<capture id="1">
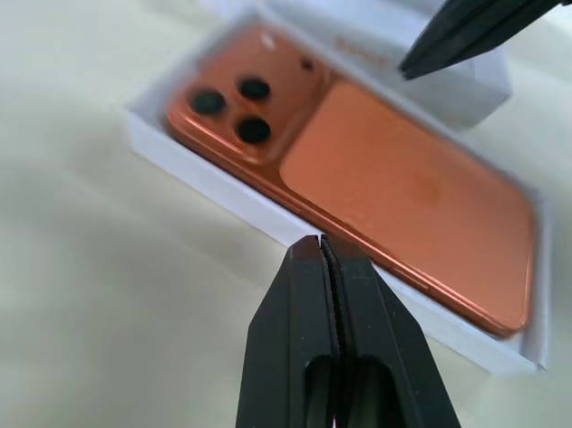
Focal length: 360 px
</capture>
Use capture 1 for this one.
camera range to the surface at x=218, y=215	140 mm
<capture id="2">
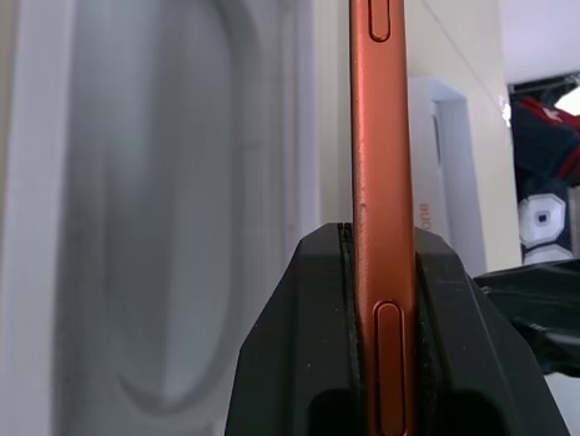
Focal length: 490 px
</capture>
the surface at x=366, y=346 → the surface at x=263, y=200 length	108 mm
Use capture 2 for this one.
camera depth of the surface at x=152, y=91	133 mm
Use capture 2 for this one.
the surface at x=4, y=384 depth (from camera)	99 mm
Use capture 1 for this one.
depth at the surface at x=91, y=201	126 mm
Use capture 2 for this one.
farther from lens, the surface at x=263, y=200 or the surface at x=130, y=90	The surface at x=263, y=200
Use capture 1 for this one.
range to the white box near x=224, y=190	136 mm
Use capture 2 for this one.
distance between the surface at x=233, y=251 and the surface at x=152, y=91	53 mm
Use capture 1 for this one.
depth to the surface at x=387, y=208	141 mm
